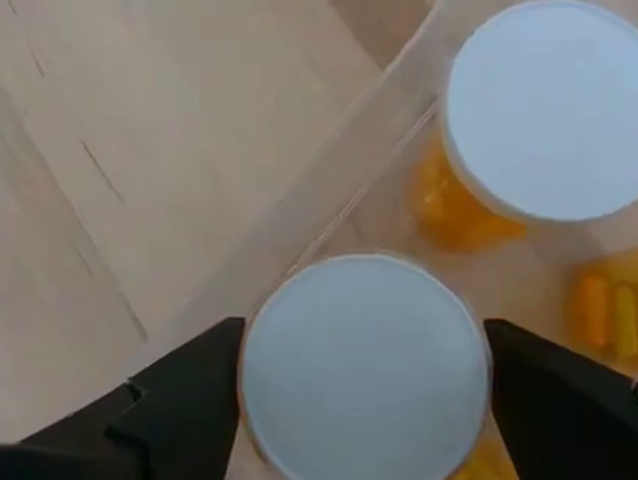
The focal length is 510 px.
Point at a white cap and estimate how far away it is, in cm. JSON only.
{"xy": [365, 354], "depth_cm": 9.1}
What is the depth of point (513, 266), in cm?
16.5
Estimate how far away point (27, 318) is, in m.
0.16
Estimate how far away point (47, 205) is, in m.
0.17
